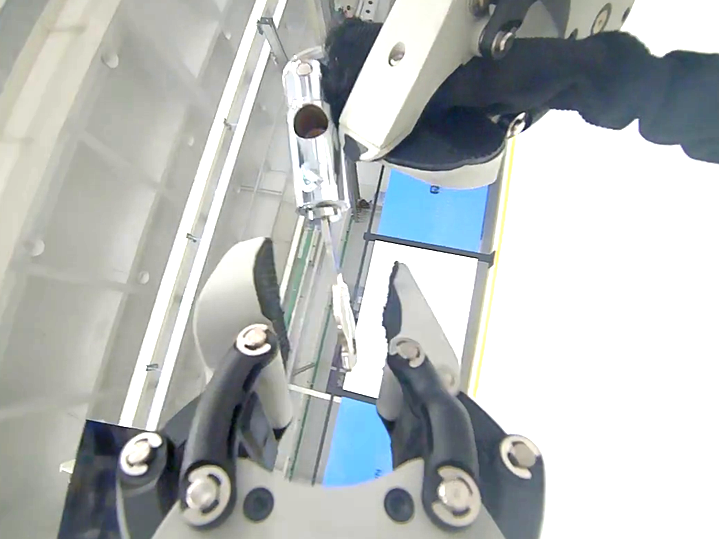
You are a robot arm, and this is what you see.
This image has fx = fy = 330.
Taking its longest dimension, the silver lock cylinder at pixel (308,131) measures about 2.3 in.
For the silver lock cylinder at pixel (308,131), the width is 0.6 in.
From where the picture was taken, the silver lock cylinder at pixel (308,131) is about 4.3 in away.
